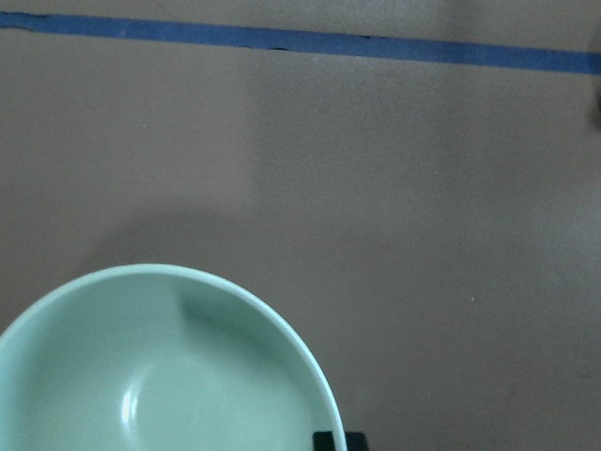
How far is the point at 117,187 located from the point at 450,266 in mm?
157

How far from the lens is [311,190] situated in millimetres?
199

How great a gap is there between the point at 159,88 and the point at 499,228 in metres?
0.17

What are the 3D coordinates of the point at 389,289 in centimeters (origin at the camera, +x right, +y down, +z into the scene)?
(3.9, 2.9, 19.4)

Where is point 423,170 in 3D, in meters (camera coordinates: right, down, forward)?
(0.055, -0.024, 0.196)

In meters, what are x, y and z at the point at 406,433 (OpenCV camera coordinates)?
(0.046, 0.092, 0.190)

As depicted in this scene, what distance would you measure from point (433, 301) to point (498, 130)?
0.268ft

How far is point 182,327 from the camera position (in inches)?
7.17

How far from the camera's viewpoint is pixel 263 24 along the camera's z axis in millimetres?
204

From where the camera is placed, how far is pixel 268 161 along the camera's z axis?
201 millimetres

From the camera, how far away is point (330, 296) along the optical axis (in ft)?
0.64

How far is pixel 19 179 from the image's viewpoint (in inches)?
8.21

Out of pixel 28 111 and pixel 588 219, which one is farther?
pixel 28 111

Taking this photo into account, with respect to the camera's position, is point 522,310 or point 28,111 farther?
point 28,111

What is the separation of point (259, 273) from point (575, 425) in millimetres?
151

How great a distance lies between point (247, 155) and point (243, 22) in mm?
64

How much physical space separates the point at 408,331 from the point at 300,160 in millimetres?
91

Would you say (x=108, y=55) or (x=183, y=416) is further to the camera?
(x=108, y=55)

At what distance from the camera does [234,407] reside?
184mm

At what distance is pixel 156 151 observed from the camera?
205 millimetres

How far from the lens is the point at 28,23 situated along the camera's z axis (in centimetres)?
21.2
